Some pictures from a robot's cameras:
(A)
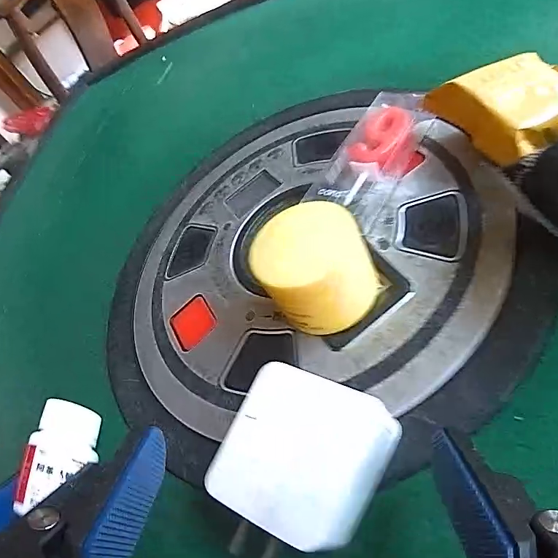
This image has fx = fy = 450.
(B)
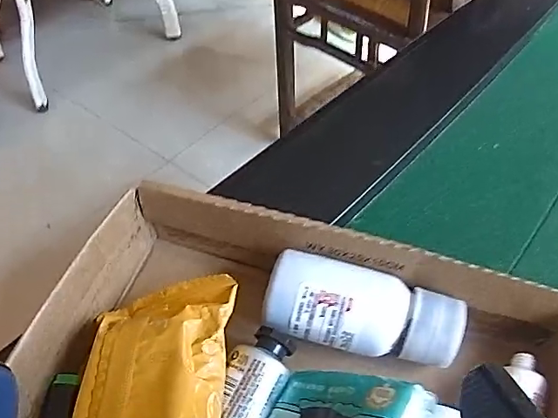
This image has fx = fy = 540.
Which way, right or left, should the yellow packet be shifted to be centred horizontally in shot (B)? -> Right.
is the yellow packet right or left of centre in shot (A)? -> Right.
